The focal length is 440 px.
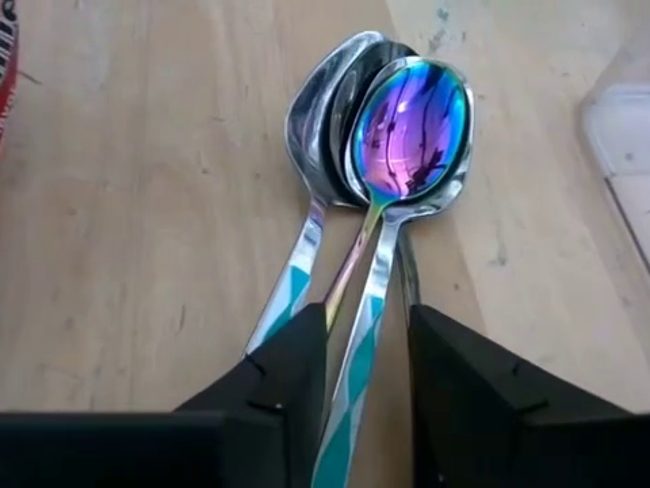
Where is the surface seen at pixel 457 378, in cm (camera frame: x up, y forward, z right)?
(-2.4, 7.6, 2.3)

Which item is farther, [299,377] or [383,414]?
[383,414]

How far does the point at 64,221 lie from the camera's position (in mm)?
97

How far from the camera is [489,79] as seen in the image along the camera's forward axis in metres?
0.132

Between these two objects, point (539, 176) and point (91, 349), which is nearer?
point (91, 349)

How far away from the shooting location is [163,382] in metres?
0.085

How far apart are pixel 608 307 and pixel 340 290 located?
71 millimetres

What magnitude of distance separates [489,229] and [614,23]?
3.96 inches

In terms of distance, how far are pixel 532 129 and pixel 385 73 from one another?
0.168 feet

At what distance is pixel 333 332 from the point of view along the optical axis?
95 millimetres

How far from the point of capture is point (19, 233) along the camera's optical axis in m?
0.094

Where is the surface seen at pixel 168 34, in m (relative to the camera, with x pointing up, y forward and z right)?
(0.055, 0.115, -0.041)

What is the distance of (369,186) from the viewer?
4.09 inches

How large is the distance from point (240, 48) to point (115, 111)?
3.7 cm

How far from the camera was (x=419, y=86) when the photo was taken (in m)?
0.106

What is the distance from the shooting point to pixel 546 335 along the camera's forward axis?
0.346 feet

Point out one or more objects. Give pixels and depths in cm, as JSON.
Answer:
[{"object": "silver spoon", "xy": [318, 124], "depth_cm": 10.3}, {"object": "iridescent spoon", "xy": [409, 114], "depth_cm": 10.6}]

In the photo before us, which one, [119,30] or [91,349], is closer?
[91,349]
